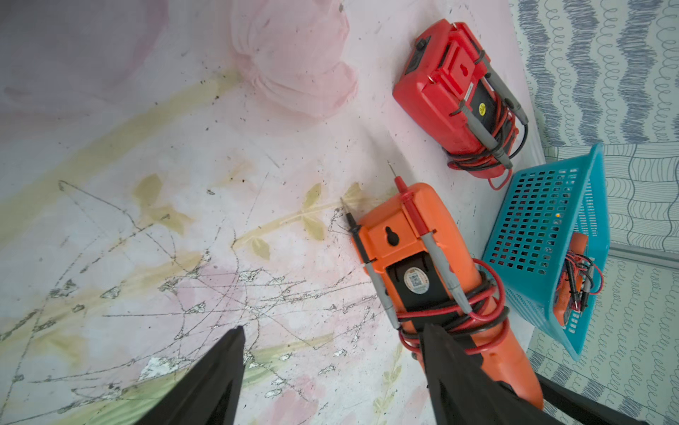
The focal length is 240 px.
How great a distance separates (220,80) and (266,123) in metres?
0.039

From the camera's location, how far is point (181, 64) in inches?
5.84

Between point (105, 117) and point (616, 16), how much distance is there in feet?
2.001

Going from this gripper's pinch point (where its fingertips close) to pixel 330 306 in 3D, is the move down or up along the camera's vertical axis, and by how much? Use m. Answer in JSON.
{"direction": "down", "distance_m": 0.043}

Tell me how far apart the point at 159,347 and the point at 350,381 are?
19.8cm

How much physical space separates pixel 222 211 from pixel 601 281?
2.403ft

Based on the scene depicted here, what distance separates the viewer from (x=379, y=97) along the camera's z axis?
9.53 inches

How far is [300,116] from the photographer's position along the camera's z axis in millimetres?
197

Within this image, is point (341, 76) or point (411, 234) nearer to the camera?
point (411, 234)

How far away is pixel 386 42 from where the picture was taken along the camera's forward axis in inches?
9.39

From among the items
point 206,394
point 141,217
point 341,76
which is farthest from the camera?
point 341,76

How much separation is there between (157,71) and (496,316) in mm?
270

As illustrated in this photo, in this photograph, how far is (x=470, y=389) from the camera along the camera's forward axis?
2.58 inches

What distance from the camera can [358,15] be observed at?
217 mm

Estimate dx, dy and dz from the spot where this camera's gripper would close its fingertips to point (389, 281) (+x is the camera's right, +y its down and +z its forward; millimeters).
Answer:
(44, 7, 100)

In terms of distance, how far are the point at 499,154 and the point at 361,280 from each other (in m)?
0.199

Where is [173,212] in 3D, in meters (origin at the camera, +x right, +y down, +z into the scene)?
(-0.105, 0.004, 0.155)

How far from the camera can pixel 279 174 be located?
0.193 m

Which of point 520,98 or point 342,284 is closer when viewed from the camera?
point 342,284

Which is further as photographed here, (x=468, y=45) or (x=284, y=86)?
(x=468, y=45)

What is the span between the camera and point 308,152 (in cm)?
20.5

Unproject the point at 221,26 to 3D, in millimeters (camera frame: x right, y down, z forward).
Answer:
(-75, -112, 158)

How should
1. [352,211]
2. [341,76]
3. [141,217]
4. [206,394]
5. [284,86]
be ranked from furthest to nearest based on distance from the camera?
[352,211]
[341,76]
[284,86]
[141,217]
[206,394]

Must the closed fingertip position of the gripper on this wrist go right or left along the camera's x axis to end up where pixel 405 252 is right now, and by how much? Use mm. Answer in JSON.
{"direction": "right", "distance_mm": 53}

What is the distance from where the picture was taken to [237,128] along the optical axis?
0.171 m

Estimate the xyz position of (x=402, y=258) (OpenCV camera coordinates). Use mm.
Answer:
(52, 37, 184)

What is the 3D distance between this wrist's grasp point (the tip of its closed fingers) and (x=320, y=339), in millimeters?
160
